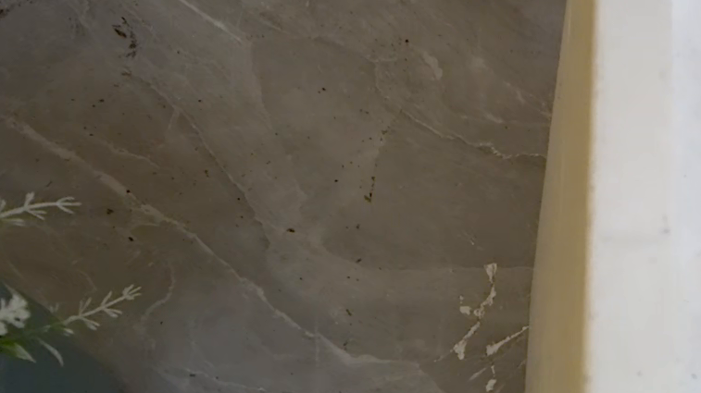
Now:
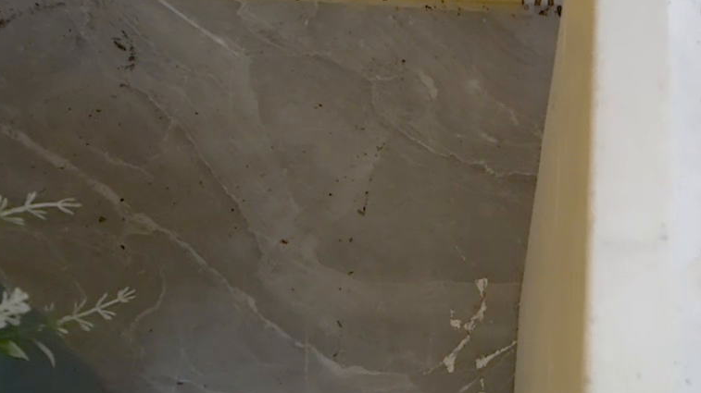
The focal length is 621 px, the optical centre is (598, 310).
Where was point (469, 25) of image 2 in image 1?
[473, 1]
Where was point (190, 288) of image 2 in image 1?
[199, 280]
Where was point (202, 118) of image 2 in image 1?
[205, 106]
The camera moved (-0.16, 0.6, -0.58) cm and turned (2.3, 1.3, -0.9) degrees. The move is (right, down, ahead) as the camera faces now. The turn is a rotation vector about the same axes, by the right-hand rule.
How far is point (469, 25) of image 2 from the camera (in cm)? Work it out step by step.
Match in image 1: (473, 1)
Lens distortion: small, but non-square pixels can throw off triangulation
Depth ≈ 45.8 cm
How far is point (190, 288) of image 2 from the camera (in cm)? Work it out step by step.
Match in image 1: (199, 280)
Lens distortion: small
Corrected for the turn = (199, 280) rotated by (-2.3, -1.3, 0.9) degrees = (180, 298)
Disparity in x = 180 - 190 = -10 px
Pixels from centre = 180 - 598 = -418 px
Depth = (focal length * move right - pixels from centre * move ahead) / disparity = (621 * (-0.16) - (-418) * (-0.58)) / (-10) = (-99.36 - 242.44) / (-10) = -341.8 / (-10) = 34.2 cm
